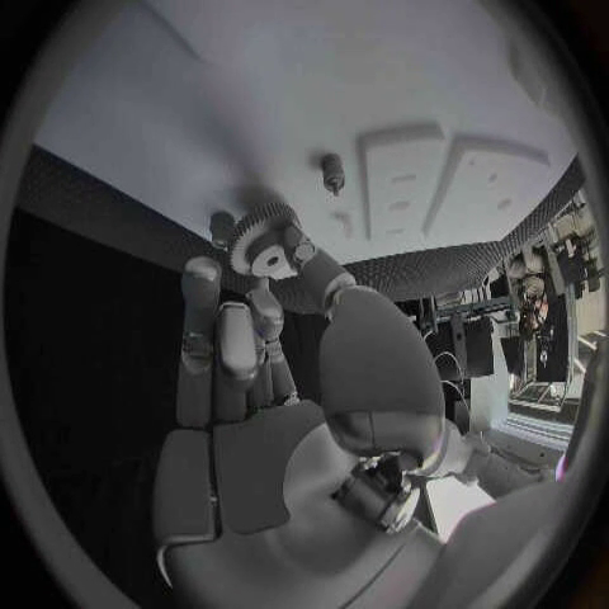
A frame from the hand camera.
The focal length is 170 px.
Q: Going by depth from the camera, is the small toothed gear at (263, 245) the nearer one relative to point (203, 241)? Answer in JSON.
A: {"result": true}
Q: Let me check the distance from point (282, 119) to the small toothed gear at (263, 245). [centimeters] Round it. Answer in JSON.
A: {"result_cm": 7}
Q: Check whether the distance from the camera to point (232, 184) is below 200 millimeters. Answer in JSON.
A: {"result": true}
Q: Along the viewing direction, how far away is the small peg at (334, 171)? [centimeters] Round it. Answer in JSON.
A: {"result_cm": 9}
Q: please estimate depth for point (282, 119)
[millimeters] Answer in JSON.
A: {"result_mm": 69}
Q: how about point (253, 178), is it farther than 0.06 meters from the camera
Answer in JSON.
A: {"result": true}
